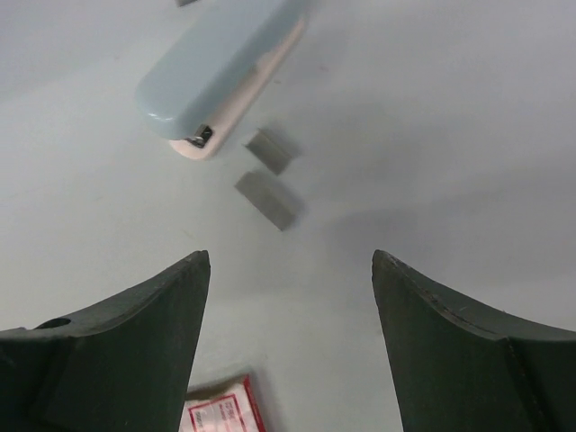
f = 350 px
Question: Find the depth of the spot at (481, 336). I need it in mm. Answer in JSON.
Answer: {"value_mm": 63}

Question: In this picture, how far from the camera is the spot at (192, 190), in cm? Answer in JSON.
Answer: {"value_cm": 20.1}

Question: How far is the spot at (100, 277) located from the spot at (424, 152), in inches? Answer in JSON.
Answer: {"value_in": 7.7}

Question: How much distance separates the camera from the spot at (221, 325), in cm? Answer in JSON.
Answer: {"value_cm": 19.3}

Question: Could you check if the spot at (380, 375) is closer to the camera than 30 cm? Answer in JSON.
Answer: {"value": true}

